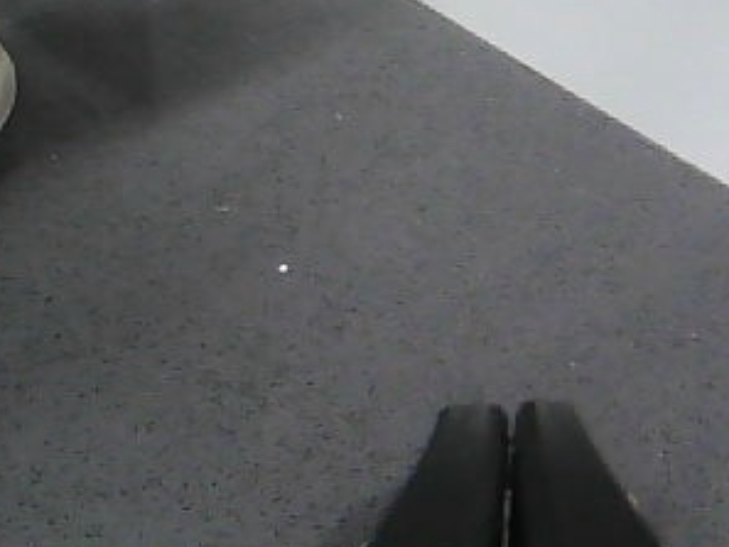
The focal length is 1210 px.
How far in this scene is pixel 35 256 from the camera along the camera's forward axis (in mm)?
674

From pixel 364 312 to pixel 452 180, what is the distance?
13.2cm

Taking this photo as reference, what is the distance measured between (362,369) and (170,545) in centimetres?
13.6

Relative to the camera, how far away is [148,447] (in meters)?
0.596

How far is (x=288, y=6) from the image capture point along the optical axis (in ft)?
2.878

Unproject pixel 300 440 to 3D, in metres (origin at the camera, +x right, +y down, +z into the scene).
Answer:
(-0.030, 0.081, 0.607)

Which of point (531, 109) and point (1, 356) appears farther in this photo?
point (531, 109)

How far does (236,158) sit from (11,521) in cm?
26.9

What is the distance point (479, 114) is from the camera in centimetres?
81.5

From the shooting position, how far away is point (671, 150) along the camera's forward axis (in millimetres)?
812

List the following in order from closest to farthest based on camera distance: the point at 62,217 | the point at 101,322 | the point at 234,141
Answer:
the point at 101,322 < the point at 62,217 < the point at 234,141

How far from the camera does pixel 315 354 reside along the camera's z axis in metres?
0.648

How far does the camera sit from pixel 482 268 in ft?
2.327

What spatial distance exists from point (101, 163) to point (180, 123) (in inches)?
2.33

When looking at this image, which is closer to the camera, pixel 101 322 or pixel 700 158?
pixel 101 322

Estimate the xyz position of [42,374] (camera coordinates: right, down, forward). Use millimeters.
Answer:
(-153, 48, 619)

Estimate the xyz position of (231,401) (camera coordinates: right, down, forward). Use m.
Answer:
(-0.064, 0.062, 0.619)

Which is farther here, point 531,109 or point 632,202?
point 531,109

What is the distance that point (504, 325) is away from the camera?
0.678 metres

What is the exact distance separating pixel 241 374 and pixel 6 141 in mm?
220

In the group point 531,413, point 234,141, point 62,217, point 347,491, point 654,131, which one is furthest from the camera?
point 654,131

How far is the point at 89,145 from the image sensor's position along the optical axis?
2.438ft

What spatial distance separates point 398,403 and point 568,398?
0.092 m
